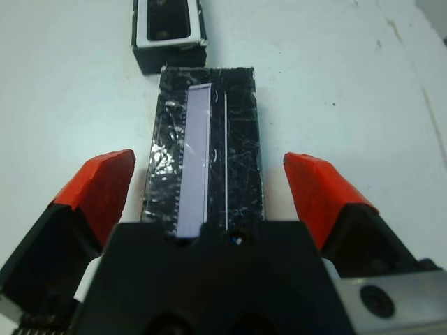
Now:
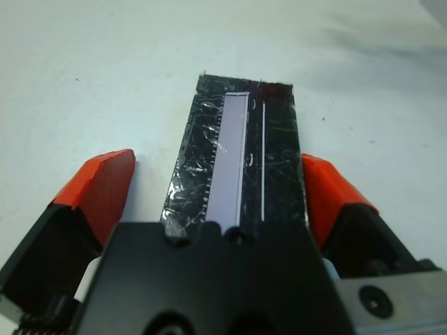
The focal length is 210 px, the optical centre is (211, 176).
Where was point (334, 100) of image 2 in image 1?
out of view
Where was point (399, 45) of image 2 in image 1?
out of view
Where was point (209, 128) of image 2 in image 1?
moved
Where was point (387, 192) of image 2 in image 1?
[269, 14]
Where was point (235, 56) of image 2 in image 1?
out of view
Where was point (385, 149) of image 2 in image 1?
out of view
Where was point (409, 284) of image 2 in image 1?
on the gripper
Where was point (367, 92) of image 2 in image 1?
out of view
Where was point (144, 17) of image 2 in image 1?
out of view
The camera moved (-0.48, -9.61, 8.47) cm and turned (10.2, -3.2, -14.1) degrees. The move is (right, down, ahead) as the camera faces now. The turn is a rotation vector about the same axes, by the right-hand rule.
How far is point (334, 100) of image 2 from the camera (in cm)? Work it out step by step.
In image 1: out of view, so can't triangulate
Depth ≈ 14.6 cm
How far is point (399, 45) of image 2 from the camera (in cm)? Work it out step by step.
In image 1: out of view, so can't triangulate
Depth ≈ 18.8 cm
